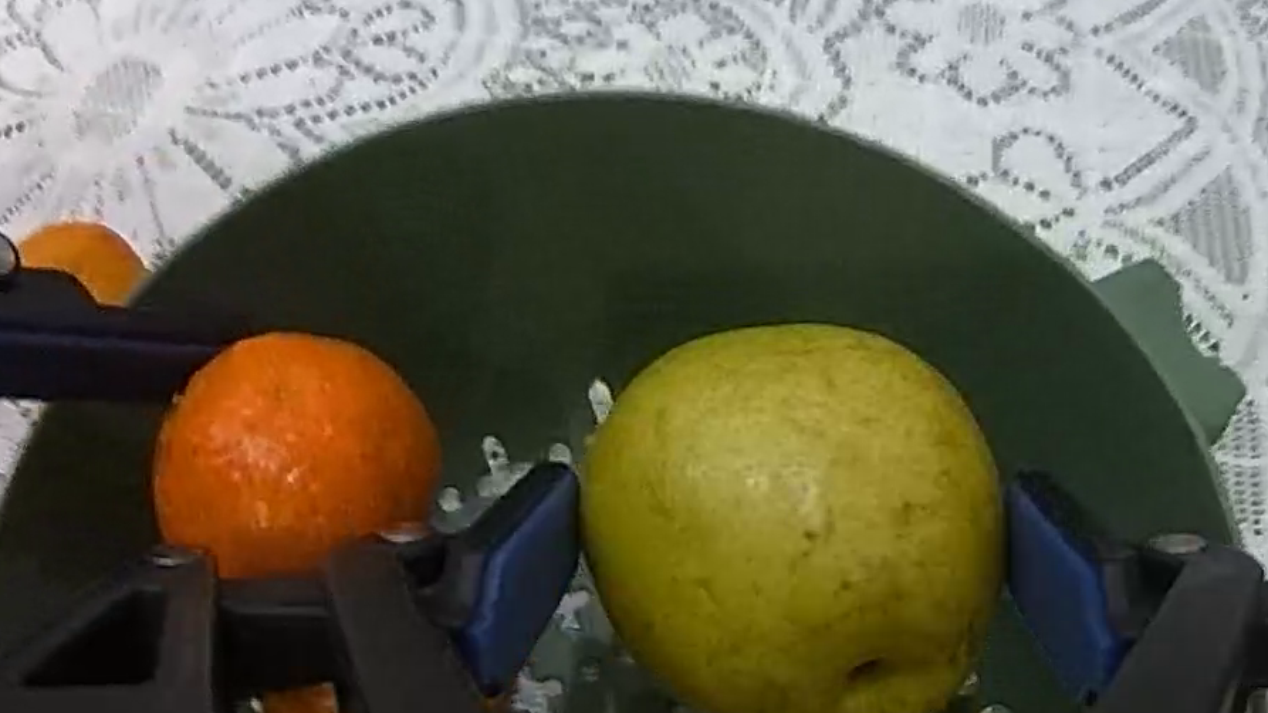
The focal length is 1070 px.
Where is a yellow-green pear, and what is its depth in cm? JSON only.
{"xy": [798, 531], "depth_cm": 11.9}
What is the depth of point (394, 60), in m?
0.306
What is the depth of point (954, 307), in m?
0.184
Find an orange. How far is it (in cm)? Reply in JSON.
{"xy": [294, 460], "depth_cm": 12.7}
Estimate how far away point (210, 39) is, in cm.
31.0
